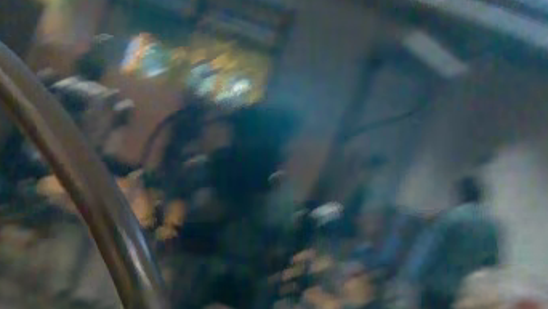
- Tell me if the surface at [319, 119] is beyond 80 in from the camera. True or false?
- false
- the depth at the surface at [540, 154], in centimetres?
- The surface at [540, 154] appears at a camera distance of 125.5 cm.
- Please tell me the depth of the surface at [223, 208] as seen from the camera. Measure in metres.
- The depth of the surface at [223, 208] is 1.118 m.
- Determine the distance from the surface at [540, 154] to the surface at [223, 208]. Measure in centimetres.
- Measured point to point, the surface at [540, 154] and the surface at [223, 208] are 71.6 cm apart.
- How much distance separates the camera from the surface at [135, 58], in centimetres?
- The surface at [135, 58] is at a depth of 107.5 cm.
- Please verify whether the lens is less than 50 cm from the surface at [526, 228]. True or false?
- false
